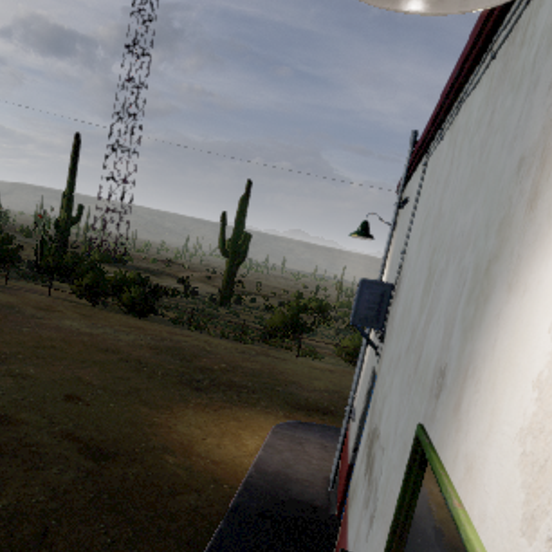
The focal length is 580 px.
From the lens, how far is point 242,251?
151 ft

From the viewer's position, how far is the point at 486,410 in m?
1.96

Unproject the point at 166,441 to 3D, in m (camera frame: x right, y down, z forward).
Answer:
(-1.86, 2.82, 9.29)

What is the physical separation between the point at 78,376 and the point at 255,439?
4305mm

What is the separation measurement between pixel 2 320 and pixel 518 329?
59.3 feet

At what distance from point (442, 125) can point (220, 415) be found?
24.5 ft

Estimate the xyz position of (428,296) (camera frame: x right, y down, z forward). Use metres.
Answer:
(0.98, 0.18, 4.04)

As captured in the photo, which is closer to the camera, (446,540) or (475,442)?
(475,442)

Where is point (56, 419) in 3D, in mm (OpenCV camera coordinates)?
(-3716, 2448, 9098)

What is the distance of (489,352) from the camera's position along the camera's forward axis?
6.93ft

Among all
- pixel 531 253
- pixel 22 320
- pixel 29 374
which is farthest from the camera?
pixel 22 320

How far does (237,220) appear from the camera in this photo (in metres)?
43.3

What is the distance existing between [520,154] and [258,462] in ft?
25.3

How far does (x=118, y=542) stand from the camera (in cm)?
568

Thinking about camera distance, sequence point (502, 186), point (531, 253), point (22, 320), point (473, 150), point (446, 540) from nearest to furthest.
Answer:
1. point (531, 253)
2. point (446, 540)
3. point (502, 186)
4. point (473, 150)
5. point (22, 320)

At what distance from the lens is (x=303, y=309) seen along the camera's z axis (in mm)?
56185

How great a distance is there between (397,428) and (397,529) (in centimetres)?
99

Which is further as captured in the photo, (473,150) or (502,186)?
(473,150)

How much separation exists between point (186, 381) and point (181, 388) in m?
0.88

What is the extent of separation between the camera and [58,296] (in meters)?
27.7

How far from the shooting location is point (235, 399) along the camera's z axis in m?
13.2

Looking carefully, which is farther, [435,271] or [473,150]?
[435,271]

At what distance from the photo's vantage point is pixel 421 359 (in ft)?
11.9
